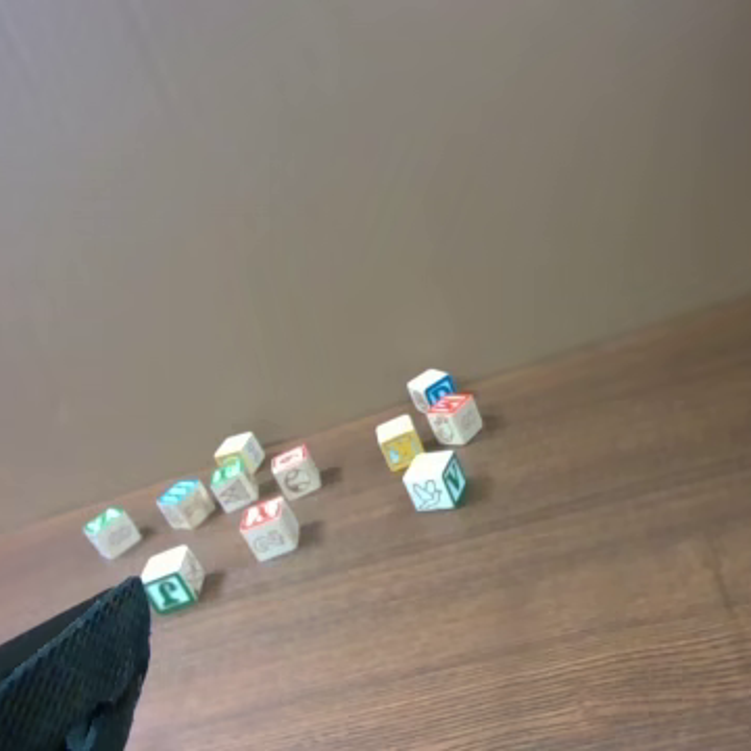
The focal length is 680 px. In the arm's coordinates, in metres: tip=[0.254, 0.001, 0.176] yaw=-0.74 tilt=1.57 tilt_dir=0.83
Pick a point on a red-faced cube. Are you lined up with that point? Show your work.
Red-faced cube: pixel (451, 416)
Where the gripper would land if lowered straight down: below the image
Error right in the image ≈ -0.079 m
Error up in the image ≈ 0.398 m
Image right, in the arm's axes = (cos(yaw), sin(yaw)) = (cos(-0.74), sin(-0.74)) = (0.738, -0.674)
Image up, in the arm's axes = (-sin(yaw), cos(yaw)) = (0.674, 0.738)
Move = error right · image right + error up · image up = -0.079 · (0.738, -0.674) + 0.398 · (0.674, 0.738) = (0.210, 0.347) m
New position = tip + move = (0.254, 0.001) + (0.210, 0.347) = (0.464, 0.348) m
Distance to move = √(0.210² + 0.347²) = 0.406 m
Lined up (within 0.02 m)? 0.406 ≥ 0.02, so no
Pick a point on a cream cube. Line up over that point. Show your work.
Cream cube: pixel (270, 528)
Where the gripper would land if lowered straight down: below the image
Error right in the image ≈ -0.215 m
Error up in the image ≈ 0.318 m
Image right, in the arm's axes = (cos(yaw), sin(yaw)) = (cos(-0.74), sin(-0.74)) = (0.738, -0.674)
Image up, in the arm's axes = (-sin(yaw), cos(yaw)) = (0.674, 0.738)
Move = error right · image right + error up · image up = -0.215 · (0.738, -0.674) + 0.318 · (0.674, 0.738) = (0.056, 0.380) m
New position = tip + move = (0.254, 0.001) + (0.056, 0.380) = (0.310, 0.381) m
Distance to move = √(0.056² + 0.380²) = 0.384 m
Lined up before the move (within 0.02 m)? 0.384 ≥ 0.02, so no
